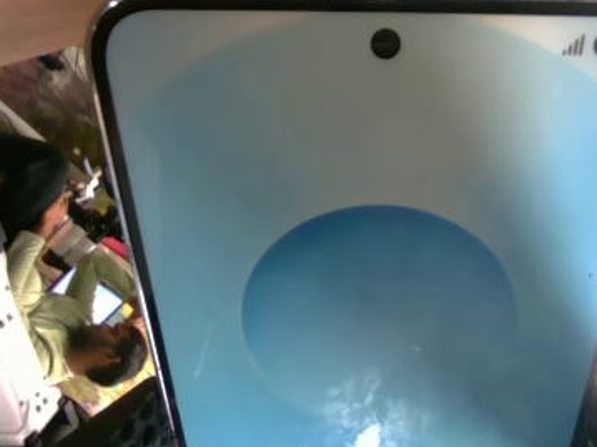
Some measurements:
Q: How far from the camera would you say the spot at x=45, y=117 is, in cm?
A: I'd estimate 229 cm.
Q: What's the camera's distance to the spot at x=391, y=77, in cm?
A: About 7 cm from the camera.
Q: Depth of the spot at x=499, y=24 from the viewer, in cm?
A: It's roughly 6 cm from the lens.
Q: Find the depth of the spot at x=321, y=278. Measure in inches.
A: Roughly 3 in.
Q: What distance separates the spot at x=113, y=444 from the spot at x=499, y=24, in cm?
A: Approximately 8 cm.
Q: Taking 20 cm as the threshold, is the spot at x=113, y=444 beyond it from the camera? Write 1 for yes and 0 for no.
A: 0
